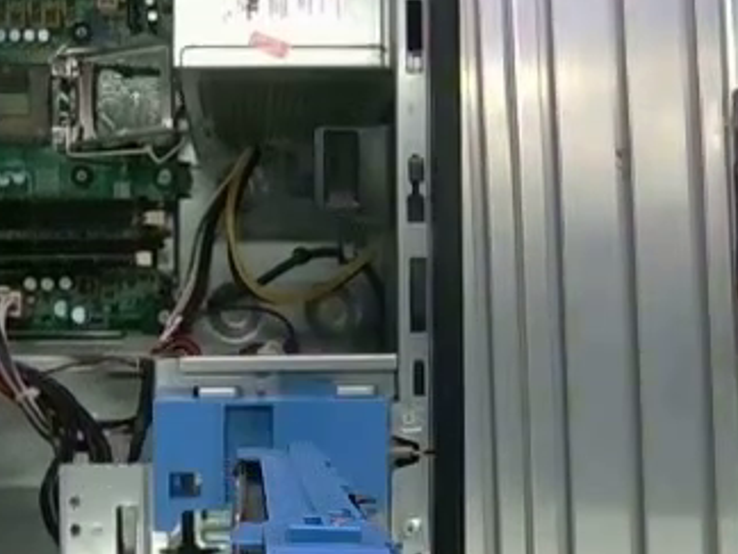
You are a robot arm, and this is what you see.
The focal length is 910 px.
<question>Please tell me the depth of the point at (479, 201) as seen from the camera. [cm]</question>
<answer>approximately 51.0 cm</answer>
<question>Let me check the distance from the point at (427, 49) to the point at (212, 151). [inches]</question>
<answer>approximately 6.4 in</answer>
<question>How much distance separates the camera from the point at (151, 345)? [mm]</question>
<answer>approximately 459 mm</answer>
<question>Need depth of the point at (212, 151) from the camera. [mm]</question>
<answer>approximately 457 mm</answer>
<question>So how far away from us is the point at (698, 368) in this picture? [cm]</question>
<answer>approximately 51.6 cm</answer>
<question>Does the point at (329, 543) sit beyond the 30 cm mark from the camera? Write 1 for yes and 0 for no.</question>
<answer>0</answer>
